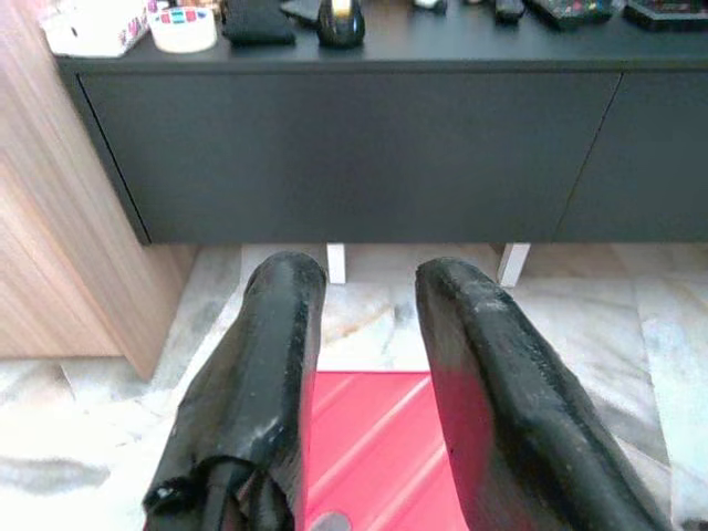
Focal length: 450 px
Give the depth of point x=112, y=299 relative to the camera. 749 mm
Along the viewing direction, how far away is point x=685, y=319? 961 mm
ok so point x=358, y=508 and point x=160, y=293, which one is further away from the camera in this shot point x=160, y=293
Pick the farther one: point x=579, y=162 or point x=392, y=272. point x=392, y=272
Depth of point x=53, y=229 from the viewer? 611 mm
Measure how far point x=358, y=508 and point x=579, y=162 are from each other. 631 mm
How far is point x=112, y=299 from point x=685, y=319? 1157 mm
